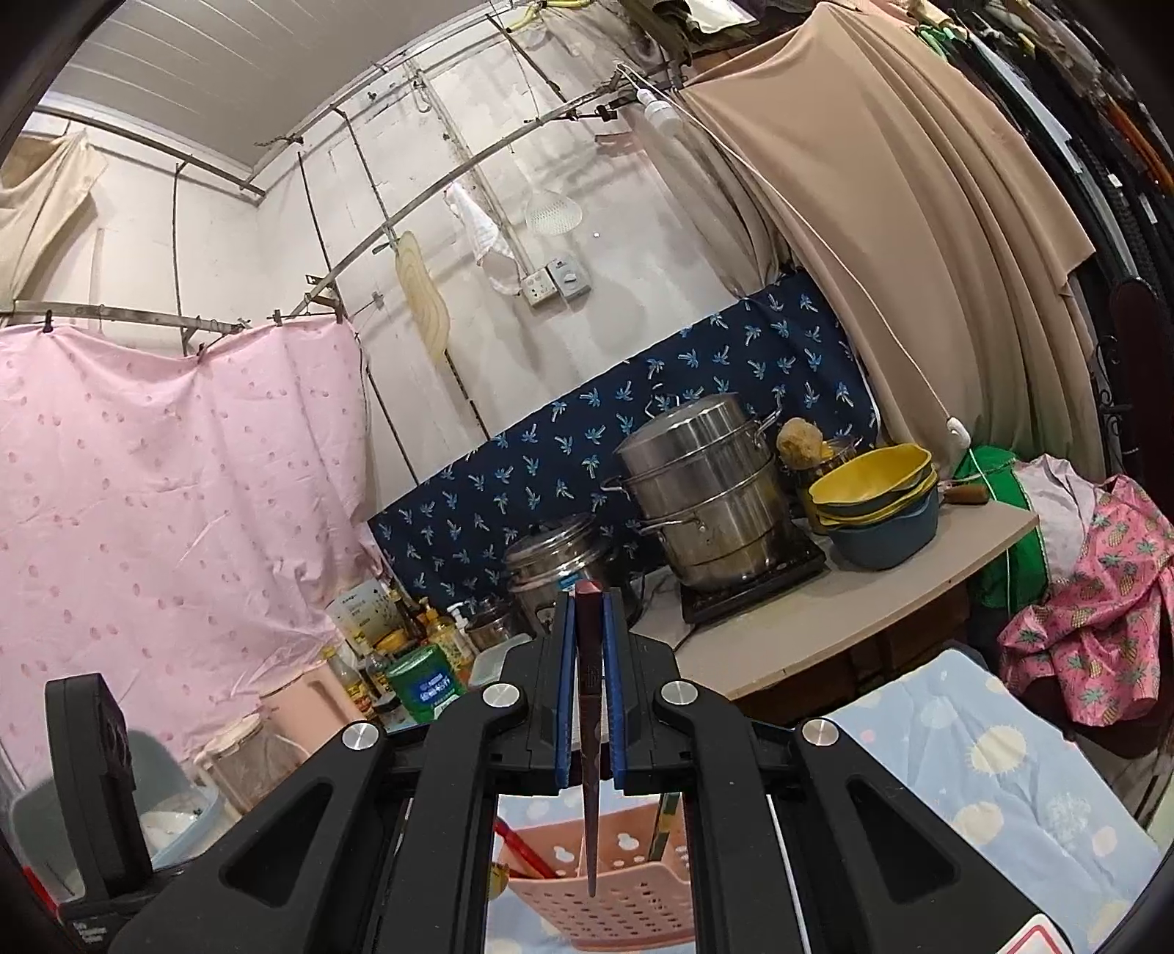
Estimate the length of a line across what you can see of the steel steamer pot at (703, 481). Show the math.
True span ~ 33.7 cm
Edges: (686, 404), (707, 590)
Apparent span = sqrt((707 - 686)**2 + (590 - 404)**2) = 187 px
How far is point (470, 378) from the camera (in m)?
1.28
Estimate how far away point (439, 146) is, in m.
1.17
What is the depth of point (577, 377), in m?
1.23
